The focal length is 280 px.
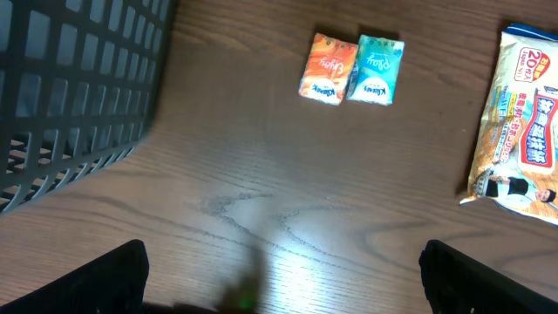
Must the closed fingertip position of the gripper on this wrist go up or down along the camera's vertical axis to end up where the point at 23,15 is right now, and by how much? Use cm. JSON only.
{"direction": "up", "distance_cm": 10.5}

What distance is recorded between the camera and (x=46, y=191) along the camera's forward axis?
0.677 feet

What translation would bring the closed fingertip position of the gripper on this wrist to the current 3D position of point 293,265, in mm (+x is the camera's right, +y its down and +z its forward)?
(17, 118, 303)

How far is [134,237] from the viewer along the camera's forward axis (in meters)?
0.406

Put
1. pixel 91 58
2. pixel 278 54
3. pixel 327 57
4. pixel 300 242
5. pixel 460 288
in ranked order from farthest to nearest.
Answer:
pixel 300 242
pixel 278 54
pixel 327 57
pixel 91 58
pixel 460 288

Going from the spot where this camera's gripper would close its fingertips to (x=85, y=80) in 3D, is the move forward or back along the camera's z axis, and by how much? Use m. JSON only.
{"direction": "forward", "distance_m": 0.113}

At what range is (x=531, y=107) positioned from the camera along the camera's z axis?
1.085 feet

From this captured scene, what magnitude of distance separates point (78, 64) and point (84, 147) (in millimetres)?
71

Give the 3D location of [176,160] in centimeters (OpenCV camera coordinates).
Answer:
(-14.4, 0.3, 38.8)

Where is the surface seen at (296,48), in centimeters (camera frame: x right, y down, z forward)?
(1.8, -13.9, 36.1)

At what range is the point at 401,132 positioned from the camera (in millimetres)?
368

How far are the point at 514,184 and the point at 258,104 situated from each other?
12.72 inches

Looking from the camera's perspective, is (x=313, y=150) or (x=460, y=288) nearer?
(x=460, y=288)

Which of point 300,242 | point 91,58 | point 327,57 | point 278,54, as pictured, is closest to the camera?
point 91,58

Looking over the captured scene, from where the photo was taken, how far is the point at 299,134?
0.375m

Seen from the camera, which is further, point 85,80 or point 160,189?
point 160,189

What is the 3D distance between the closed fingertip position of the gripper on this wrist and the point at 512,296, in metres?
0.062

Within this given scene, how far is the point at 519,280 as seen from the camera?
1.261 ft

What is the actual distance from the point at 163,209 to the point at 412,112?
36.2 cm

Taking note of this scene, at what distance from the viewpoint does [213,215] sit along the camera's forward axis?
39.6 cm

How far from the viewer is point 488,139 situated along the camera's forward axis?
341 mm

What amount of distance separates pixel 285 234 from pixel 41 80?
1.021ft

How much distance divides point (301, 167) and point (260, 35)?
0.588 feet

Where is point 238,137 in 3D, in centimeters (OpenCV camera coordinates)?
(-5.8, -2.7, 38.0)

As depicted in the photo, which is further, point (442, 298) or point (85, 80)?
point (85, 80)

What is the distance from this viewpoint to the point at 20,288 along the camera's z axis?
0.426m

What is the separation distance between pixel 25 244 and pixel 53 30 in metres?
0.410
